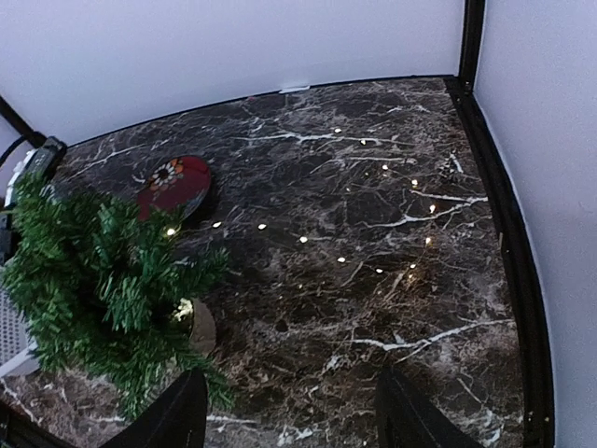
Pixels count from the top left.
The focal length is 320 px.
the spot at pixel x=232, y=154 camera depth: 55.8 cm.
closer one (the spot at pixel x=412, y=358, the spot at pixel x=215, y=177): The spot at pixel x=412, y=358.
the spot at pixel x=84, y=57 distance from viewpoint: 56.4 cm.
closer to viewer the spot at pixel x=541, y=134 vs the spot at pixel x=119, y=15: The spot at pixel x=541, y=134.
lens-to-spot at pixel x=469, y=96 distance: 54.1 cm.
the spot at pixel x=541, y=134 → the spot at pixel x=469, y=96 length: 25.2 cm.
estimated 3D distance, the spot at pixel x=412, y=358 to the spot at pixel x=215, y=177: 41.7 cm.
